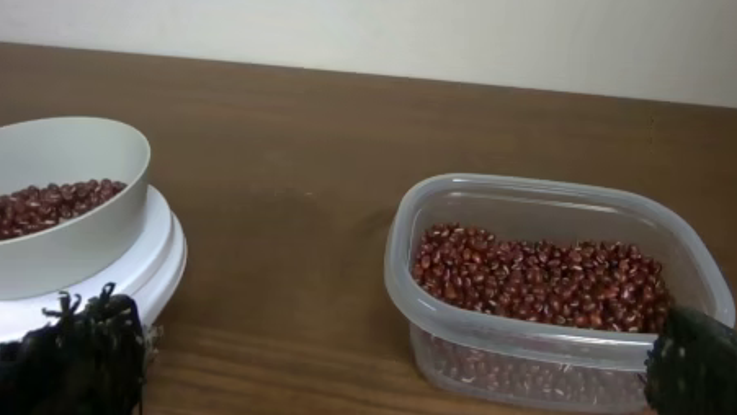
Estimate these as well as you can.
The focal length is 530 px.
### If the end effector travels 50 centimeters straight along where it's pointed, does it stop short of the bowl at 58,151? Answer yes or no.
No

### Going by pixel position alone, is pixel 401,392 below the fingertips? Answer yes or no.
Yes

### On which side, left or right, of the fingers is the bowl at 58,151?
Left

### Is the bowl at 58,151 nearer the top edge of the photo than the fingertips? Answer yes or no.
Yes

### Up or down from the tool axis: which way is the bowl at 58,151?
Down

